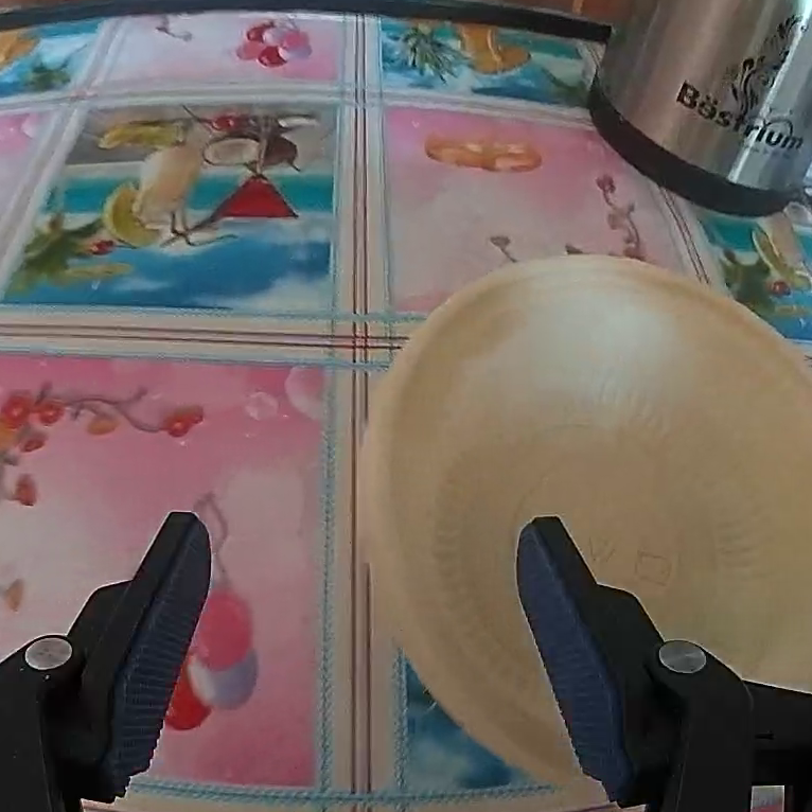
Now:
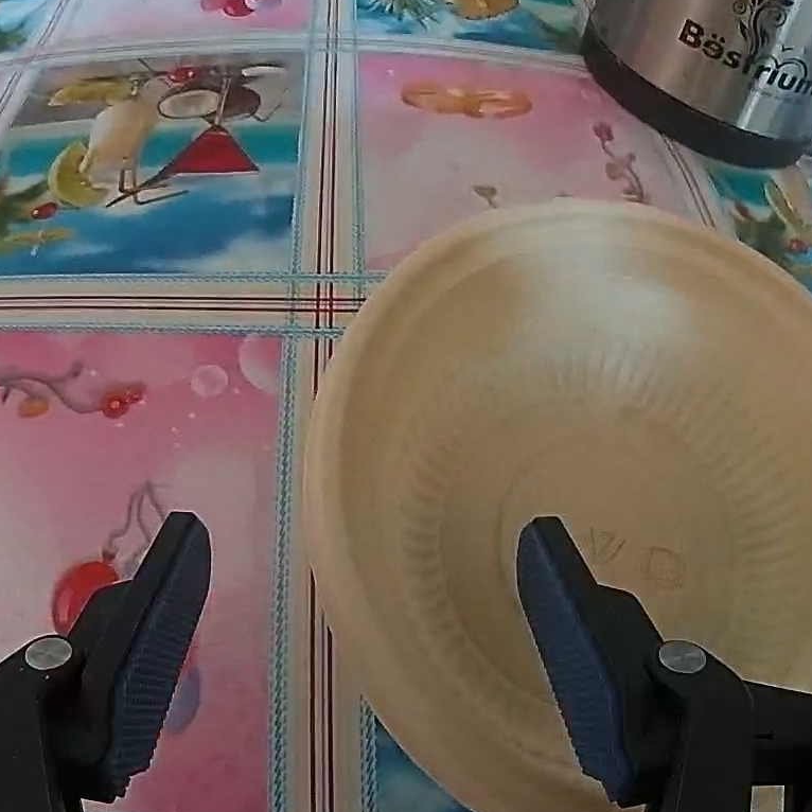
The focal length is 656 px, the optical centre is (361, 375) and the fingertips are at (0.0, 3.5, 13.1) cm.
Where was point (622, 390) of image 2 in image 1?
[623, 423]
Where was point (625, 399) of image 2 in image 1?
[625, 430]
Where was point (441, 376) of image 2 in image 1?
[467, 409]
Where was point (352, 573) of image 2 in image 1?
[390, 570]
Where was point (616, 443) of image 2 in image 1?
[614, 462]
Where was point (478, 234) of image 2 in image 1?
[498, 286]
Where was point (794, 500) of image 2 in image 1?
[766, 514]
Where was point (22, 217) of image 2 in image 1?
[81, 252]
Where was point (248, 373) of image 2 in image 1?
[295, 400]
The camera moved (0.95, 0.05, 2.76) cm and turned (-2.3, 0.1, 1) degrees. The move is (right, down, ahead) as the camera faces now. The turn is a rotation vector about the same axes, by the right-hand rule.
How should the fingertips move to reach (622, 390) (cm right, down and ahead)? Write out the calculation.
In image 1: (623, 423)
Lens distortion: small
Without the rotation = (623, 423) rotated by (2.3, -0.1, -1) degrees = (622, 392)
Shift in y = 392 − 390 = 2 px, too small to triangulate
Depth ≈ 16.4 cm
Right of the camera ≈ 6.9 cm
Down from the camera ≈ 0.4 cm
From the fingertips = (right, down, depth) − fingertips = (6.9, 0.4, 16.4) − (0.0, 3.5, 13.1) = (6.9, -3.1, 3.3) cm
Would closing now pinch that exact spot? no
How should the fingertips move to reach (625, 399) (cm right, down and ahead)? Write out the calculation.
In image 1: (625, 430)
Lens distortion: too large to triangulate
Depth ≈ 16.5 cm
Right of the camera ≈ 7.0 cm
Down from the camera ≈ 0.6 cm
From the fingertips = (right, down, depth) − fingertips = (7.0, 0.6, 16.5) − (0.0, 3.5, 13.1) = (7.0, -2.9, 3.4) cm
Would closing now pinch that exact spot? no
